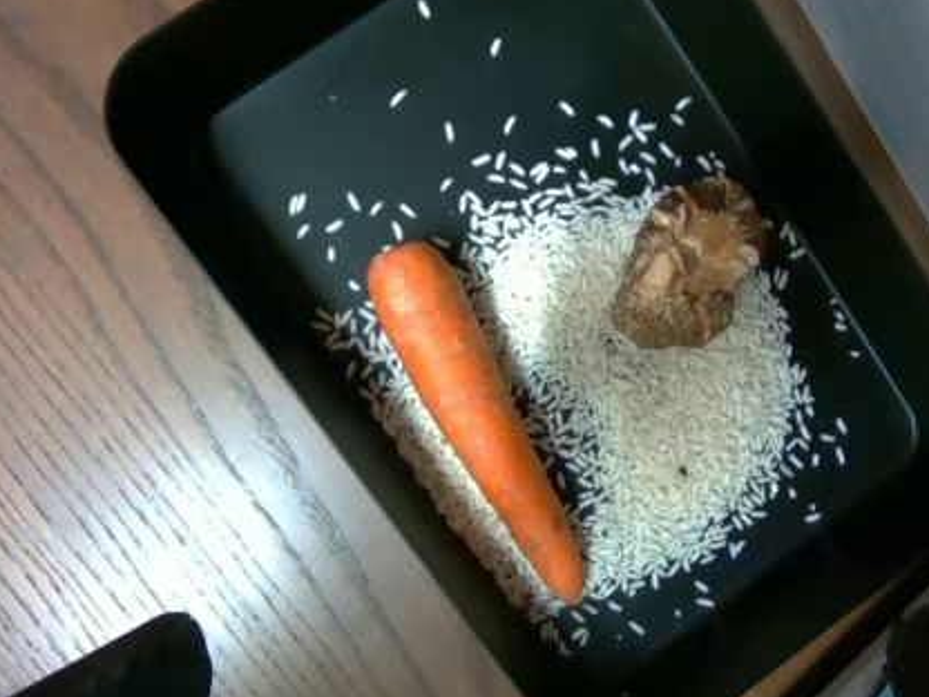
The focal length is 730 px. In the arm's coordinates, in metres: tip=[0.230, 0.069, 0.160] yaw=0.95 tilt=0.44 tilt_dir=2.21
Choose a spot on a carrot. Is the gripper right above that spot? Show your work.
Carrot: pixel (420, 300)
Spot straight below the gripper: (485, 476)
Gap right in the image ≈ -0.021 m
Gap up in the image ≈ 0.056 m
Image right, in the arm's axes = (cos(yaw), sin(yaw)) = (cos(0.95), sin(0.95)) = (0.582, 0.813)
Image up, in the arm's axes = (-sin(yaw), cos(yaw)) = (-0.813, 0.582)
Move = gap right × image right + gap up × image up = -0.021 × (0.582, 0.813) + 0.056 × (-0.813, 0.582) = (-0.058, 0.016) m
Target = tip + move = (0.230, 0.069) + (-0.058, 0.016) = (0.172, 0.085) m
Distance to move = √((-0.058)² + 0.016²) = 0.060 m
Lined up (within 0.02 m)? 0.060 ≥ 0.02, so no
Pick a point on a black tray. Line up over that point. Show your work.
Black tray: pixel (246, 121)
Spot straight below the gripper: (485, 476)
Gap right in the image ≈ -0.081 m
Gap up in the image ≈ 0.118 m
Image right, in the arm's axes = (cos(yaw), sin(yaw)) = (cos(0.95), sin(0.95)) = (0.582, 0.813)
Image up, in the arm's axes = (-sin(yaw), cos(yaw)) = (-0.813, 0.582)
Move = gap right × image right + gap up × image up = -0.081 × (0.582, 0.813) + 0.118 × (-0.813, 0.582) = (-0.143, 0.003) m
Target = tip + move = (0.230, 0.069) + (-0.143, 0.003) = (0.087, 0.072) m
Distance to move = √((-0.143)² + 0.003²) = 0.143 m
Lined up already (within 0.02 m)? 0.143 ≥ 0.02, so no
